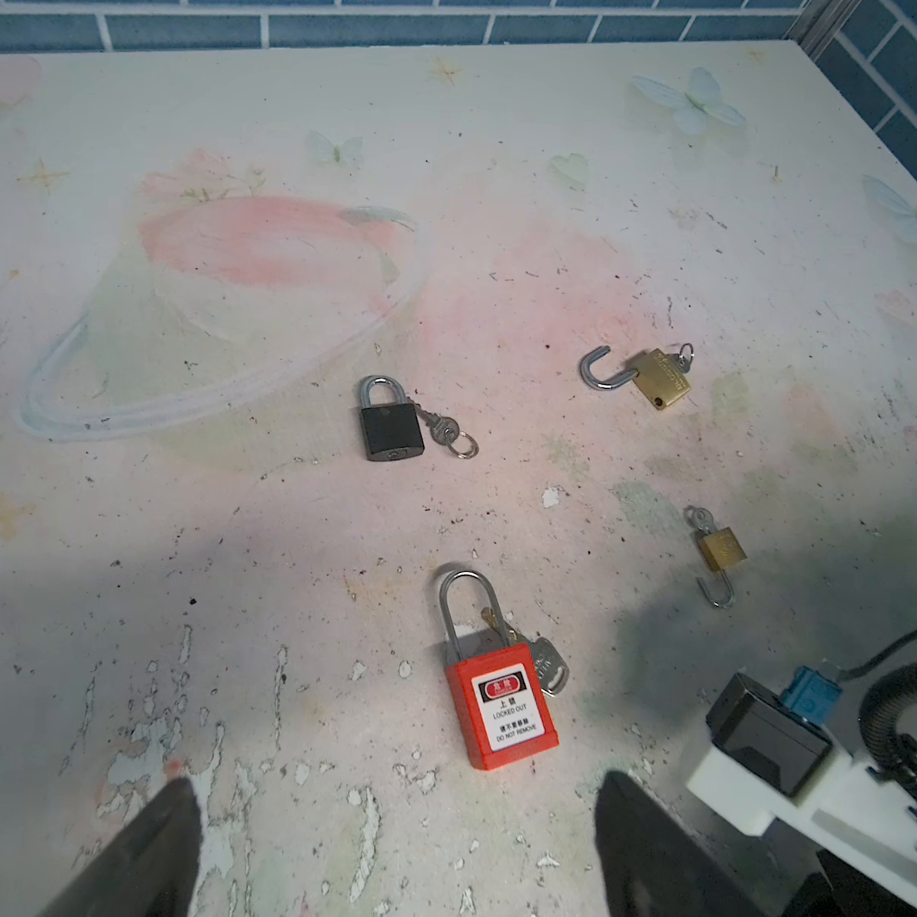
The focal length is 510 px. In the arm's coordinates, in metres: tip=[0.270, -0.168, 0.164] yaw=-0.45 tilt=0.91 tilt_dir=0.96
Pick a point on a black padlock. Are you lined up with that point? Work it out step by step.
Black padlock: at (390, 422)
Spot straight below the gripper: (320, 773)
Error right in the image ~ 0.030 m
Error up in the image ~ 0.168 m
Image right, in the arm's axes = (cos(yaw), sin(yaw)) = (cos(-0.45), sin(-0.45)) = (0.900, -0.435)
Image up, in the arm's axes = (-sin(yaw), cos(yaw)) = (0.435, 0.900)
Move = error right * image right + error up * image up = 0.030 * (0.900, -0.435) + 0.168 * (0.435, 0.900) = (0.100, 0.138) m
New position = tip + move = (0.270, -0.168) + (0.100, 0.138) = (0.370, -0.030) m
Distance to move = sqrt(0.100**2 + 0.138**2) = 0.170 m
Lined up (within 0.02 m)? 0.170 >= 0.02, so no
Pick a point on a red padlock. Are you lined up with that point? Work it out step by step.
Red padlock: at (502, 711)
Spot straight below the gripper: (320, 773)
Error right in the image ~ 0.080 m
Error up in the image ~ 0.023 m
Image right, in the arm's axes = (cos(yaw), sin(yaw)) = (cos(-0.45), sin(-0.45)) = (0.900, -0.435)
Image up, in the arm's axes = (-sin(yaw), cos(yaw)) = (0.435, 0.900)
Move = error right * image right + error up * image up = 0.080 * (0.900, -0.435) + 0.023 * (0.435, 0.900) = (0.082, -0.014) m
New position = tip + move = (0.270, -0.168) + (0.082, -0.014) = (0.352, -0.182) m
Distance to move = sqrt(0.082**2 + (-0.014)**2) = 0.083 m
Lined up (within 0.02 m)? 0.083 >= 0.02, so no
